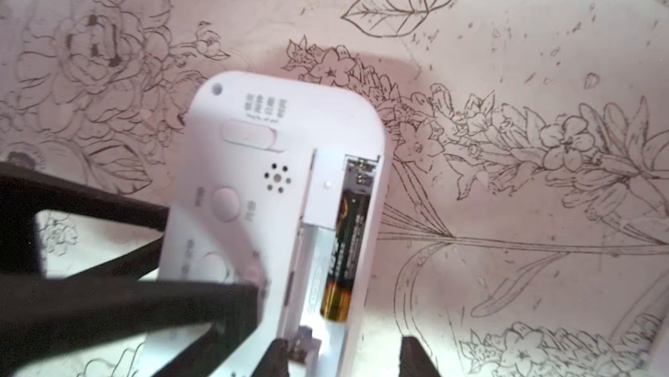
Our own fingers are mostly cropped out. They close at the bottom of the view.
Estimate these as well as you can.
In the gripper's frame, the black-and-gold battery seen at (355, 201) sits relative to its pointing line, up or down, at 3.1 cm up.
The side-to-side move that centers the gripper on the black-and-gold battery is 0.4 cm right.
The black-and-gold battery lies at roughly 11.0 cm from the camera.
